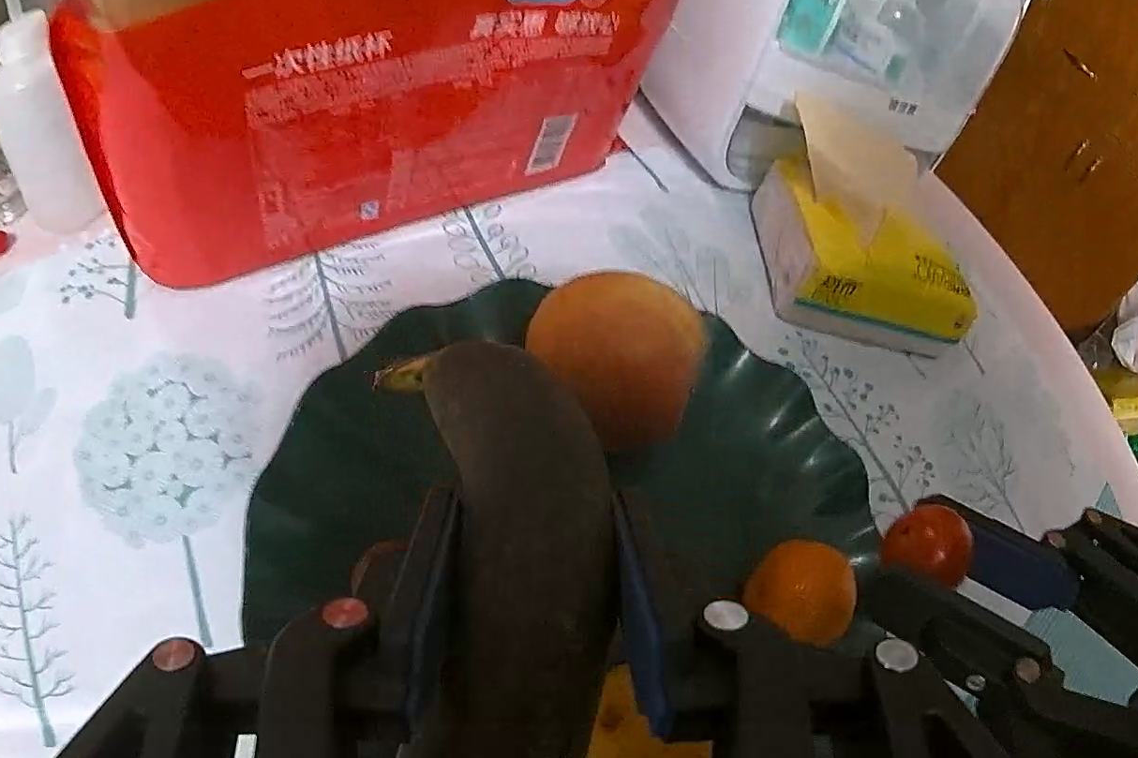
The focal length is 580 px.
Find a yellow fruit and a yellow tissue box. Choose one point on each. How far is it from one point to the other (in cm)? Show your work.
Yellow fruit: pixel (620, 337), depth ≈ 18.9 cm
Yellow tissue box: pixel (895, 290), depth ≈ 27.1 cm
Gap in the image plane ≈ 17.7 cm
Depth gap = 27.1 − 18.9 = 8.2 cm
Straight-line distance = √(gap in the image plane² + depth gap²) = √(17.7² + 8.2²) = 19.5 cm
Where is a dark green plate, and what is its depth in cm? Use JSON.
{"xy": [755, 472], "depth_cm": 23.4}
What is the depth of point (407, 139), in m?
0.235
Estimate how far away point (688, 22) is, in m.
0.308
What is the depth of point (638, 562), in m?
0.095
